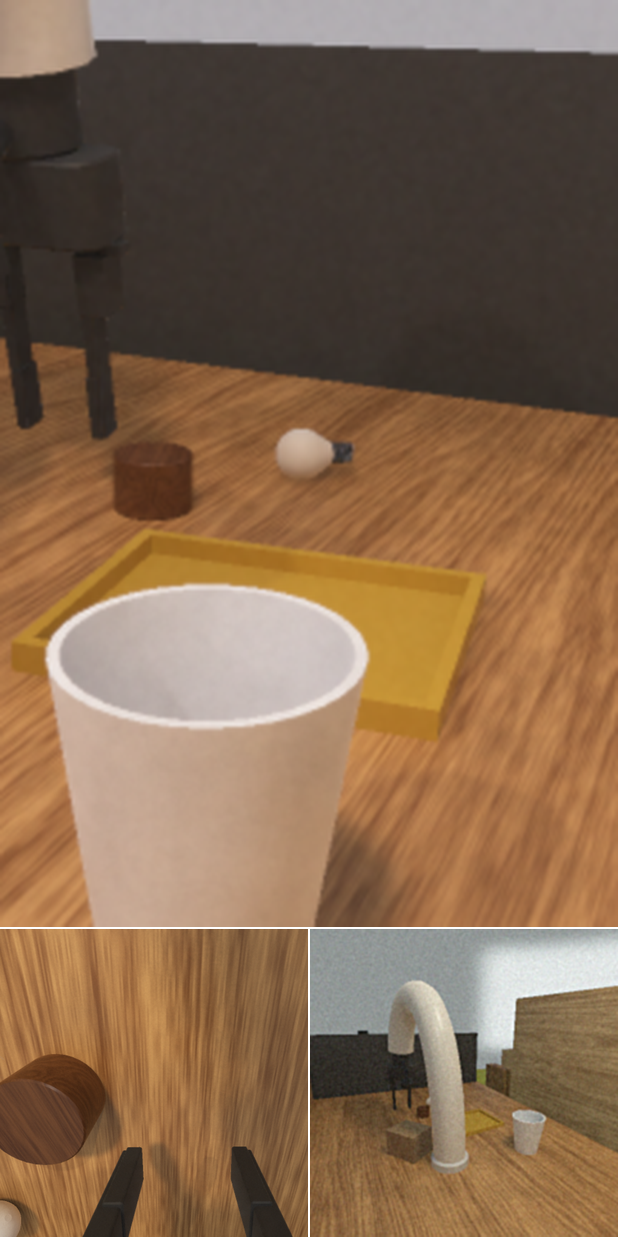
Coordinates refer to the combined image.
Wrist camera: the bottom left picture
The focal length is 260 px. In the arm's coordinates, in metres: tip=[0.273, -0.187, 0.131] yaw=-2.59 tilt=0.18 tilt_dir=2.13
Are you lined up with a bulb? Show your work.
Bulb: pixel (0, 1219)
Going straight down, the gripper lands at: (186, 1123)
Offset right in the picture ~ -0.115 m
Offset up in the picture ~ -0.056 m
Picture right, in the arm's axes = (cos(yaw), sin(yaw)) = (cos(-2.59), sin(-2.59)) = (-0.852, -0.524)
Picture up, in the arm's axes = (-sin(yaw), cos(yaw)) = (0.524, -0.852)
Move = offset right * picture right + offset up * picture up = -0.115 * (-0.852, -0.524) + (-0.056) * (0.524, -0.852) = (0.069, 0.108) m
New position = tip + move = (0.273, -0.187) + (0.069, 0.108) = (0.342, -0.079) m
Length of the move = sqrt(0.069**2 + 0.108**2) = 0.128 m
Lined up (within 0.02 m)? 0.128 >= 0.02, so no
